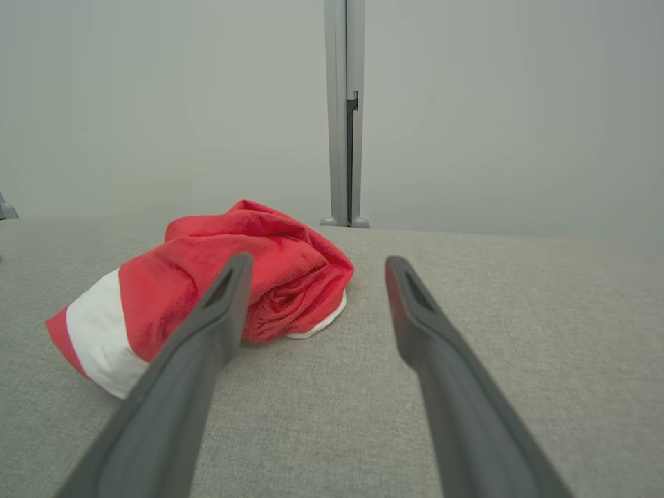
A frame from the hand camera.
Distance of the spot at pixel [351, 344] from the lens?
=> I'd estimate 25.1 centimetres.
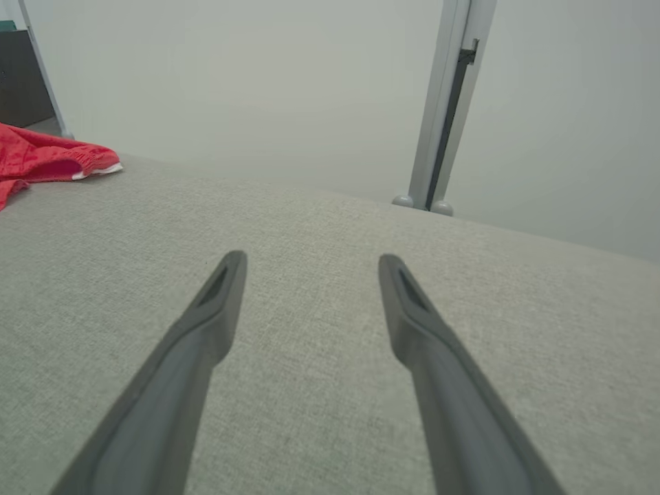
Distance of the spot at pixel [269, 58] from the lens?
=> I'd estimate 59.0 centimetres.
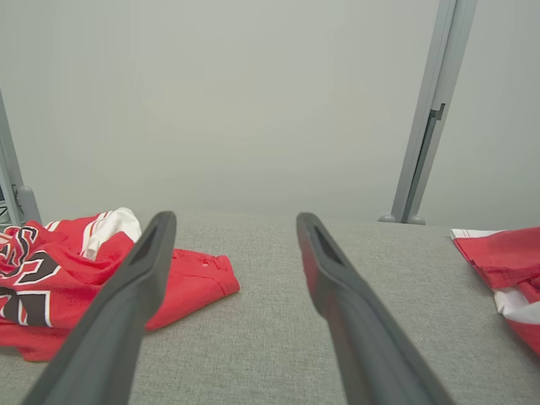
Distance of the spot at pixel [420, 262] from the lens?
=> I'd estimate 37.1 centimetres.
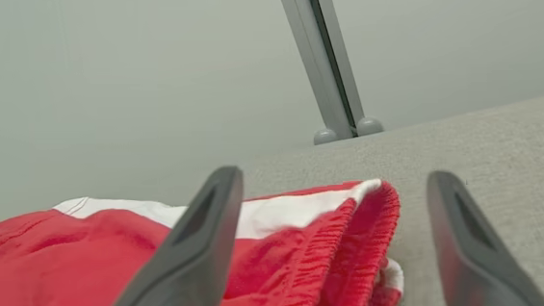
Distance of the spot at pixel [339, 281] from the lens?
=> I'd estimate 21.0 centimetres.
